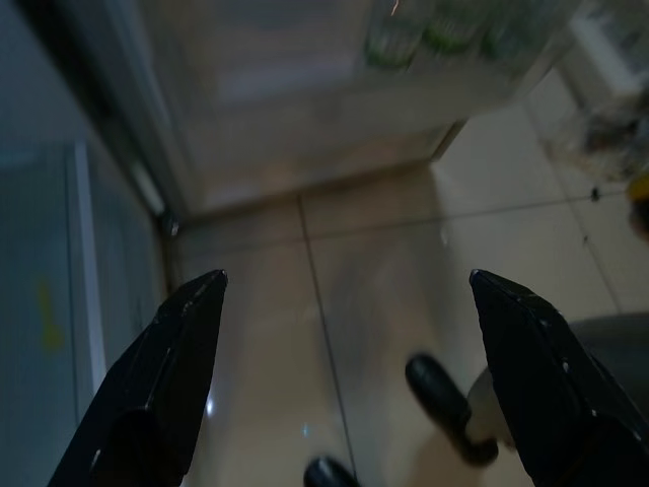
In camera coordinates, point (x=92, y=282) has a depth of 42.3cm.
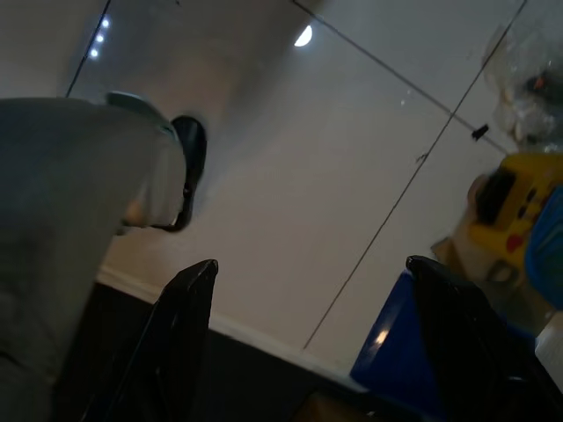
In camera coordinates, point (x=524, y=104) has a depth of 61.4cm.
